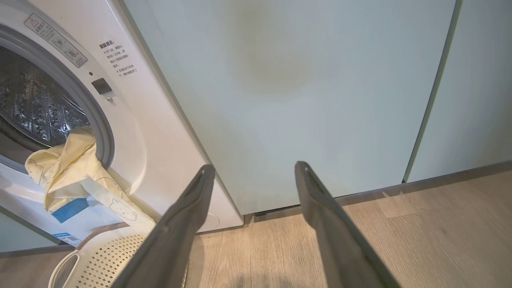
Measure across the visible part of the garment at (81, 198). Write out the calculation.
Actual size ≈ 14.7 cm
Edges: (55, 217), (112, 178)
Size in the image = √((112 − 55)² + (217 − 178)²) = 69 px
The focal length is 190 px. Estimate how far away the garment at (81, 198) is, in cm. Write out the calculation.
Depth = focal length × actual size ÷ size in the image = 190 × 14.7 ÷ 69 = 40.5 cm
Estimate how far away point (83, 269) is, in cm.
49.5
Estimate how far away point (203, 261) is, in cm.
54.2
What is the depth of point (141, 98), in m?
0.300
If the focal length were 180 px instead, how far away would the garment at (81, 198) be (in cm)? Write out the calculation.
Depth = focal length × actual size ÷ size in the image = 180 × 14.7 ÷ 69 = 38.3 cm
